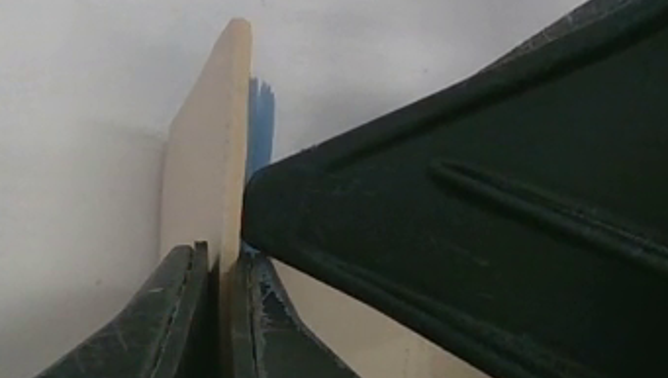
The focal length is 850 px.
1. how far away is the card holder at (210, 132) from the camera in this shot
15.9 centimeters
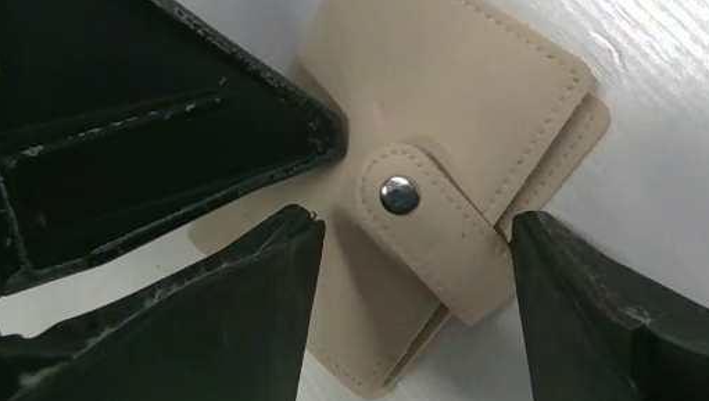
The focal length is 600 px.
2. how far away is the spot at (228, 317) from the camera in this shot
8.9 centimeters
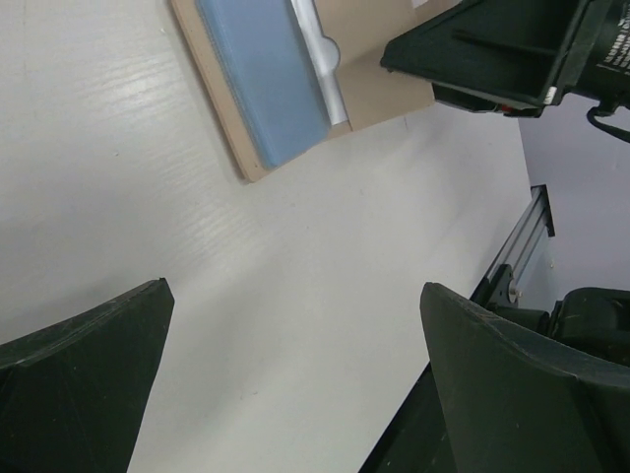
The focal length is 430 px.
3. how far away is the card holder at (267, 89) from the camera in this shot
25.1 centimeters
